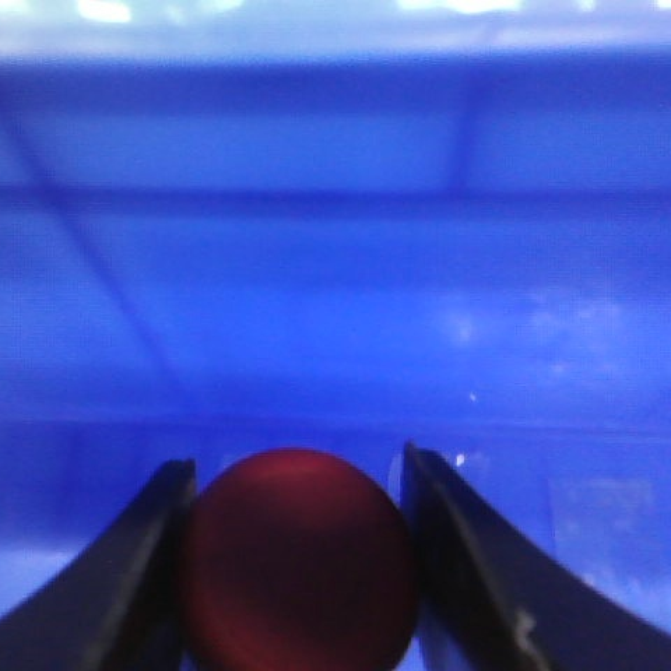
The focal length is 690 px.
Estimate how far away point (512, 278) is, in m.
0.145
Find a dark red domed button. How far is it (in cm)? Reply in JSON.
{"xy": [298, 573], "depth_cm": 9.4}
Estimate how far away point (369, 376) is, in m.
0.195
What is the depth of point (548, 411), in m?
0.211
